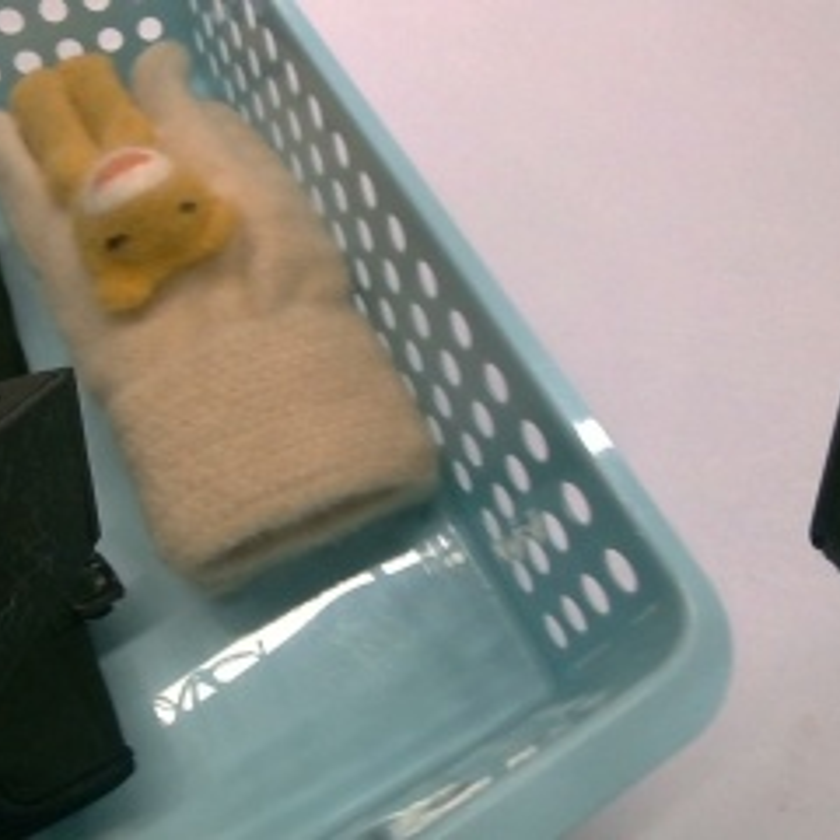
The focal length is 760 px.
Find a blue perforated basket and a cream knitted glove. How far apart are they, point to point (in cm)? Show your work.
Blue perforated basket: at (435, 698), depth ~ 19.1 cm
Cream knitted glove: at (250, 390), depth ~ 18.2 cm
Offset in the image plane ~ 8.9 cm
Depth offset = 19.1 - 18.2 = 0.9 cm
Straight-line distance = sqrt(offset in the image plane**2 + depth offset**2) = sqrt(8.9**2 + 0.9**2) = 8.9 cm
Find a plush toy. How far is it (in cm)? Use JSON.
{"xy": [152, 218], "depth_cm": 18.4}
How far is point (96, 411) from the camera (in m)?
0.223
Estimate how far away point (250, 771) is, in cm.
18.1
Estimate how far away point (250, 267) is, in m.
0.196
